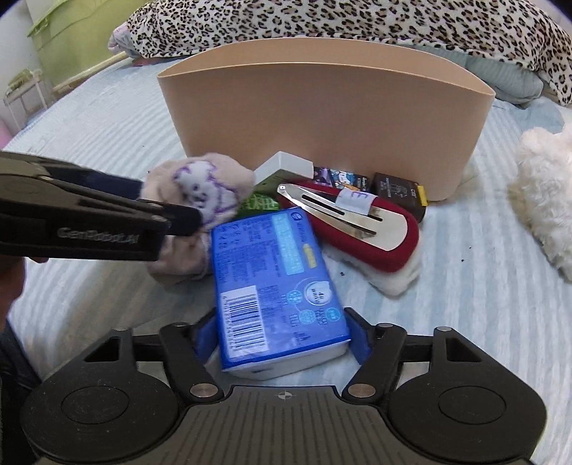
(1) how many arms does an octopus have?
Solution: An octopus has eight arms.
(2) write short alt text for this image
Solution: A black robot gripper by a blue package, with a tan bin and small items on a striped sheet.
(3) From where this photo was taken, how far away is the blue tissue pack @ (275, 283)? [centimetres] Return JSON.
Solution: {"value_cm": 14.1}
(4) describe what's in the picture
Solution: A black gripper is at a blue package on a pale blue striped sheet, with a tan bin, a red item and other small things behind it and leopard-print fabric at the back.
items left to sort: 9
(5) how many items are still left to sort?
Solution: There are 9 items left to sort.
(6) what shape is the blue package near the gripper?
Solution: It's a rectangular block.
